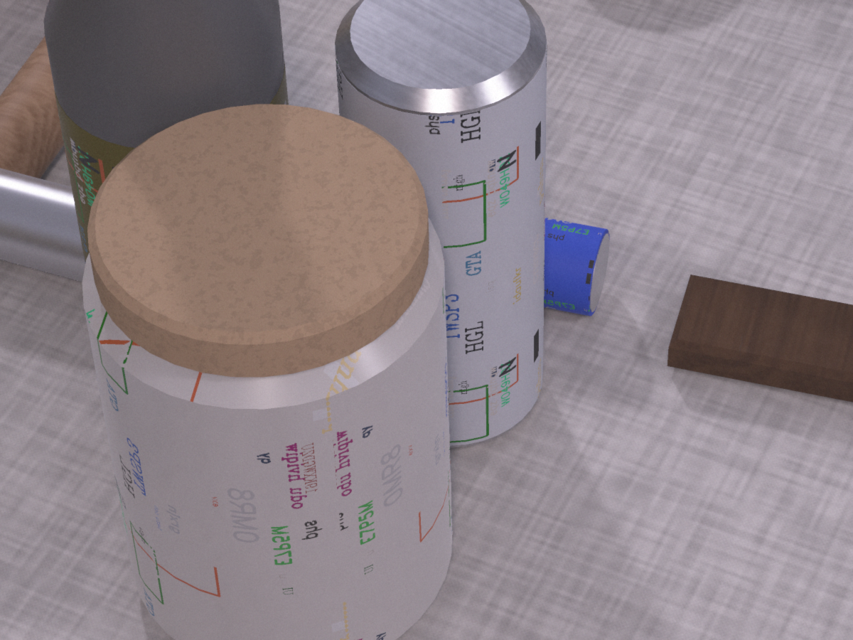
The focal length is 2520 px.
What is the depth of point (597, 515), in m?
0.691
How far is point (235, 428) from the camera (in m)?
0.580
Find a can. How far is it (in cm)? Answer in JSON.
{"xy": [471, 175], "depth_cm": 62.9}
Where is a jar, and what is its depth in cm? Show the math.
Position in the image: (274, 376)
Opposite edges: (96, 378), (447, 368)
Apparent size = √((447 − 96)² + (378 − 368)²) = 351 px
Physical size ≈ 8.5 cm
Distance = focal length × physical size / apparent size = 2520 × 8.5 / 351 = 61.0 cm
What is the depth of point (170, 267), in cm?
57.8
